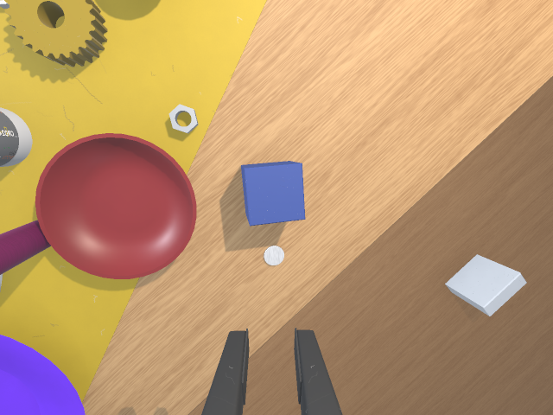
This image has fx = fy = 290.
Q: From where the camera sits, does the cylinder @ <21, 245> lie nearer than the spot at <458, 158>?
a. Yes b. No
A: a
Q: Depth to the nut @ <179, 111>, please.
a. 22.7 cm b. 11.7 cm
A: a
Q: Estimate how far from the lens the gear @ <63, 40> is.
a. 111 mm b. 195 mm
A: b
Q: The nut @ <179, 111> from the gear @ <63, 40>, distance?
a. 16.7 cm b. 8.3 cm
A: b
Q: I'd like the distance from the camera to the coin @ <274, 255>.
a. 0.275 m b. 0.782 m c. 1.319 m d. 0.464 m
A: a
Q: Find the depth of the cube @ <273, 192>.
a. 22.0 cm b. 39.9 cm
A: a
